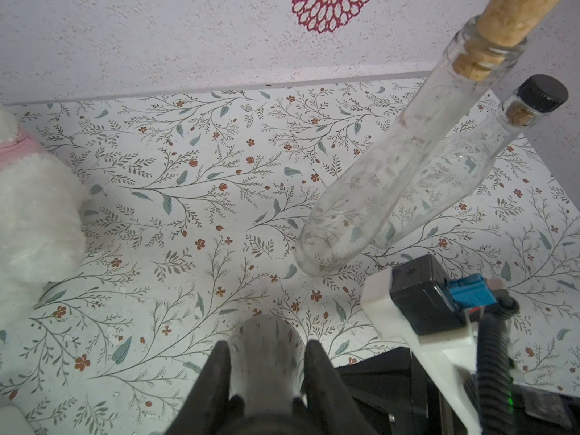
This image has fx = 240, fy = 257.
Quick one: depth of the spot at column 62, row 411? [m]
Answer: 0.275 m
Tell me how far into the scene the spot at column 179, row 381 sits, measured from the camera. [m]
Answer: 0.306 m
Range to the spot at column 501, row 23? [m]
Answer: 0.106 m
From where this photo was taken, how far away is the spot at column 348, row 34? [m]
Answer: 0.531 m
Distance from camera to the spot at column 81, row 314: does it exceed 0.14 m? Answer yes or no.
Answer: yes
The spot at column 160, row 144 is less than 0.3 m from camera, true? Answer yes or no.
Answer: no
Would you say the spot at column 249, row 245 lies more than 0.3 m from where the camera is? Answer yes or no.
Answer: yes
